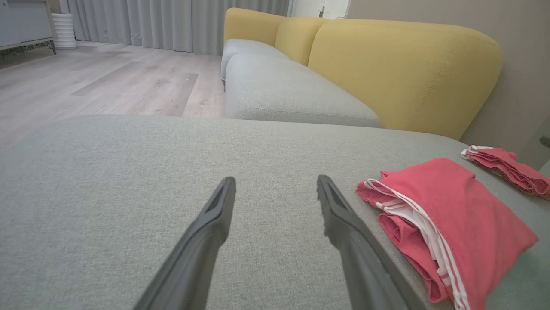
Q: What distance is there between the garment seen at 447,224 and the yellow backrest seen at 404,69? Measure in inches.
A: 29.2in.
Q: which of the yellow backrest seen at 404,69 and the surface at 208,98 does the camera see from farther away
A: The surface at 208,98.
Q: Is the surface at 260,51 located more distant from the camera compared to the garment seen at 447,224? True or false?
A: True.
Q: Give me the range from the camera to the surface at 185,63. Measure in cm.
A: 262.5cm.
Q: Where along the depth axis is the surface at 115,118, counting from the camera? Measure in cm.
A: 40.4cm.
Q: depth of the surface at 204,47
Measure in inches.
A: 133.0in.
